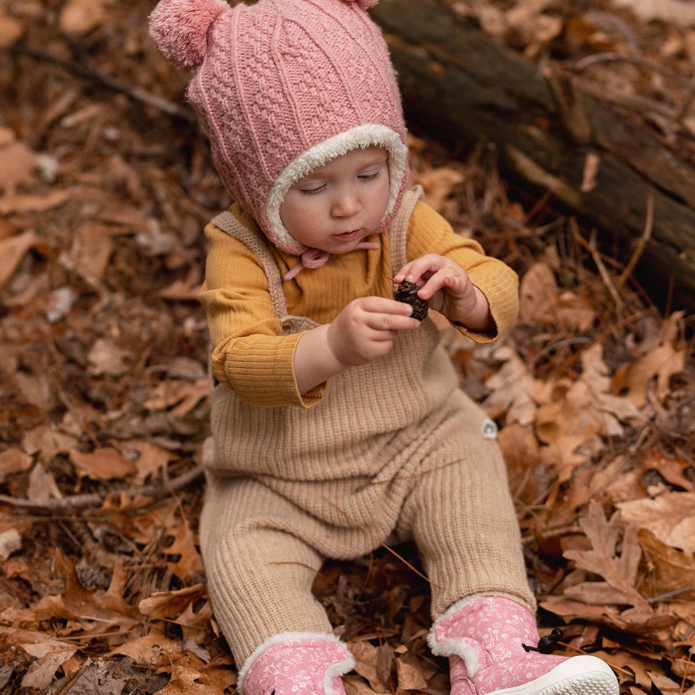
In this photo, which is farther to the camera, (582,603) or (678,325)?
(678,325)

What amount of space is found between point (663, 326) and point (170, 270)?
2115 mm

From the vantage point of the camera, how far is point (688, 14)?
4.77m

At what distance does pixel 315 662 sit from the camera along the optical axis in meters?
2.66

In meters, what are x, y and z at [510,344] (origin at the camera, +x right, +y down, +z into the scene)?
(0.66, -0.01, 3.81)

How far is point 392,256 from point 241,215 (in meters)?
0.47

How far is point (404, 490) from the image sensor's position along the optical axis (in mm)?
3009

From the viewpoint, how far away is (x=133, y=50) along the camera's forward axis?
4.86 m

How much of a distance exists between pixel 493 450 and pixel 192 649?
116cm

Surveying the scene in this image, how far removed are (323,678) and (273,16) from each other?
5.97 feet

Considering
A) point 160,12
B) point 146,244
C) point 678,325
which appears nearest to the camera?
point 160,12

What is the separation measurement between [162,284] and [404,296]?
74.4 inches

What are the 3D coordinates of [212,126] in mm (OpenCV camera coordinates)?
(-371, -611, 2667)

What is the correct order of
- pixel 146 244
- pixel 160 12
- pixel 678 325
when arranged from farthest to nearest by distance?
1. pixel 146 244
2. pixel 678 325
3. pixel 160 12

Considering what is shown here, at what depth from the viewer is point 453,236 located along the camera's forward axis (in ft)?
9.61

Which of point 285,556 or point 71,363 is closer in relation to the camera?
point 285,556

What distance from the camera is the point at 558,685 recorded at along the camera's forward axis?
2420mm

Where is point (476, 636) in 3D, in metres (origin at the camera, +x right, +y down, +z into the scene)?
(0.37, 0.83, 2.70)

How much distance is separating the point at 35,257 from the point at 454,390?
217 cm

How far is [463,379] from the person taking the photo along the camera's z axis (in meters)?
3.74

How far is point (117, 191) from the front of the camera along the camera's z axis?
4.54 m

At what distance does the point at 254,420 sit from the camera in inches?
117
